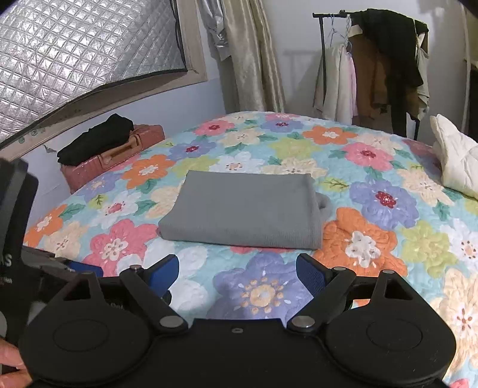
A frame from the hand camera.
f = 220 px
Of the pink suitcase and the grey waffle-knit garment at pixel 245,209, the one nearer the lens is the grey waffle-knit garment.
A ruler laid along the grey waffle-knit garment at pixel 245,209 would read about 28 cm.
From the camera's viewpoint, the farther of the folded black garment at pixel 96,139 and the floral bedspread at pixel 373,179 is the folded black garment.
From where the picture was taken, the clothes rack is about 77 cm away.
